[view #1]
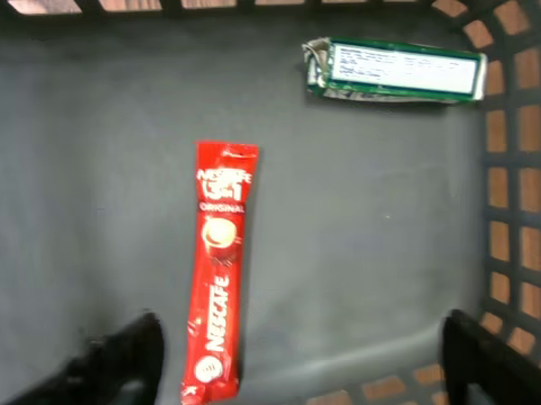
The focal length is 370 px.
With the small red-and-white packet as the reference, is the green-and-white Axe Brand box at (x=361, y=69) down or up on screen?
up

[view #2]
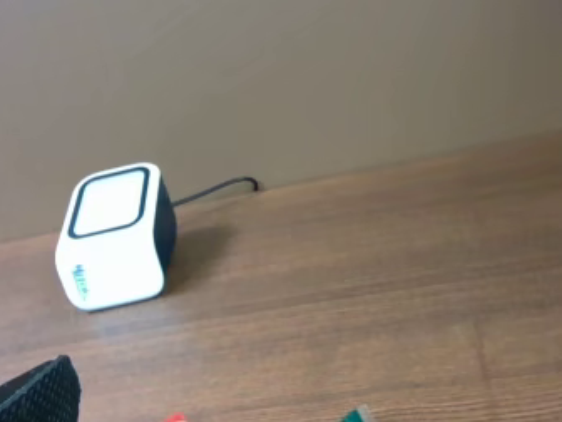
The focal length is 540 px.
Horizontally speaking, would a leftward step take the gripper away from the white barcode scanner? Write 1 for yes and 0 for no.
0

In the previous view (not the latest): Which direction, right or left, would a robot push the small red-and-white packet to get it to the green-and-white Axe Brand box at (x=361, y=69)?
right

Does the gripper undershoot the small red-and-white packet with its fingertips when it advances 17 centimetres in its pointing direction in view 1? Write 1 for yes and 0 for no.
0

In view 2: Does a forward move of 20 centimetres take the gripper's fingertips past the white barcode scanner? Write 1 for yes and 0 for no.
0

